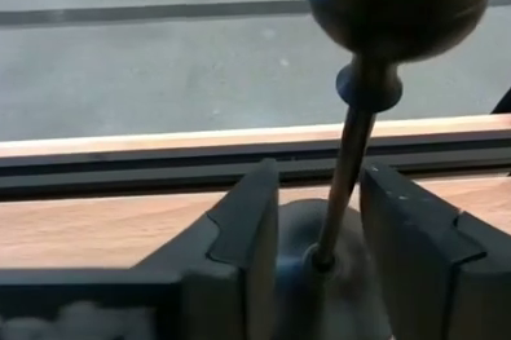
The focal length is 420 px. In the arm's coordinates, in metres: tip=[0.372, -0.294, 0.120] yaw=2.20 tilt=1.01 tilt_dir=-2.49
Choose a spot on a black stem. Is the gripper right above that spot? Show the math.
Black stem: at (343, 171)
Spot straight below the gripper: (326, 183)
Gap right in the image ≈ 0.003 m
Gap up in the image ≈ -0.002 m
Image right, in the arm's axes = (cos(yaw), sin(yaw)) = (cos(2.20), sin(2.20)) = (-0.589, 0.808)
Image up, in the arm's axes = (-sin(yaw), cos(yaw)) = (-0.808, -0.589)
Move = gap right × image right + gap up × image up = 0.003 × (-0.589, 0.808) + (-0.002) × (-0.808, -0.589) = (0.000, 0.004) m
New position = tip + move = (0.372, -0.294) + (0.000, 0.004) = (0.372, -0.290) m
Distance to move = √(0.000² + 0.004²) = 0.004 m
Lined up (within 0.02 m)? 0.004 < 0.02, so yes
